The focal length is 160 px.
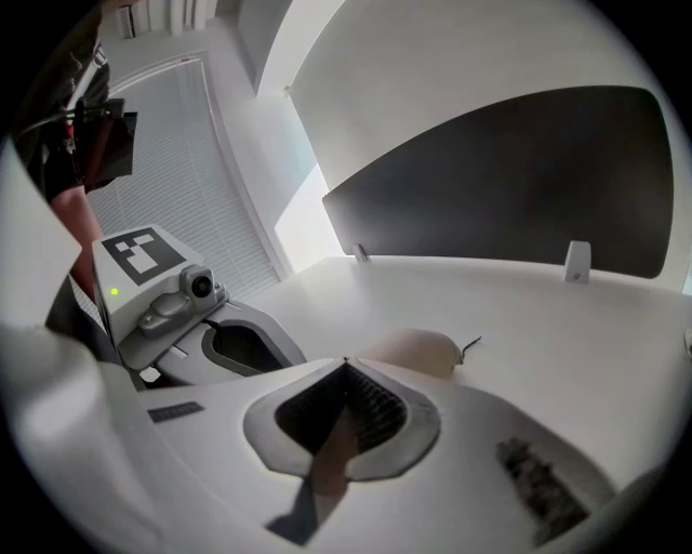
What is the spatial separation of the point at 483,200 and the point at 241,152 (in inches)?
36.66

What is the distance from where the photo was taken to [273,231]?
0.711m

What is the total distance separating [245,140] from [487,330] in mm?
1057

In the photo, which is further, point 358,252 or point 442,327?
point 358,252

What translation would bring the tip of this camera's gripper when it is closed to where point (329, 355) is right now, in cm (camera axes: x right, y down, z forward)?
(-1.9, 6.1, 11.4)

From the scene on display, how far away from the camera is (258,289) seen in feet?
2.365

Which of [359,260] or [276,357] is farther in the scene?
[359,260]

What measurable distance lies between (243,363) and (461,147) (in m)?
0.372

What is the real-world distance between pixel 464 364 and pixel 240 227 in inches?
33.38

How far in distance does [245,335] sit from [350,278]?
1.142 feet

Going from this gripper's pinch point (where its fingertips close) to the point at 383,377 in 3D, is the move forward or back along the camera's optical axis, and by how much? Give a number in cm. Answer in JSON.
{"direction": "back", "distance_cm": 3.1}

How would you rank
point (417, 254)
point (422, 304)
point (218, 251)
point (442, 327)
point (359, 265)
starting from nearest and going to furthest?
point (442, 327) < point (422, 304) < point (417, 254) < point (359, 265) < point (218, 251)

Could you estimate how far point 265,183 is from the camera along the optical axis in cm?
66.1

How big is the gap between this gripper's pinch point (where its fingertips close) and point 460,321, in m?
0.169

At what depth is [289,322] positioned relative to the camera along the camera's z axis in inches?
13.95

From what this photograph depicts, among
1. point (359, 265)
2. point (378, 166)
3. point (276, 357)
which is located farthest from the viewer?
point (359, 265)

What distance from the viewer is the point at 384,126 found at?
1.284 ft

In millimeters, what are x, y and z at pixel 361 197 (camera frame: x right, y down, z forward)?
(37, -208, 404)

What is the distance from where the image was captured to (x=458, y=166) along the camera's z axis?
0.645 ft

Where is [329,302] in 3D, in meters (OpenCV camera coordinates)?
(-0.043, 0.060, 0.374)

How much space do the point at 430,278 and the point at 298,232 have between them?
66.6 centimetres

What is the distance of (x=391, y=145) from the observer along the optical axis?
41.3 centimetres

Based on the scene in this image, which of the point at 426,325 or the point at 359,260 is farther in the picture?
the point at 359,260

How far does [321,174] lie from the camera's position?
778mm

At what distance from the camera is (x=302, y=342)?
0.272 meters

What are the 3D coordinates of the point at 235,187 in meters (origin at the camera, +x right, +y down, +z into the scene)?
(-0.509, -0.403, 0.601)

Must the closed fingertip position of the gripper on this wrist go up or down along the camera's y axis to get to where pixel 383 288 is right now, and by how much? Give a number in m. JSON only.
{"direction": "up", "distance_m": 0.028}
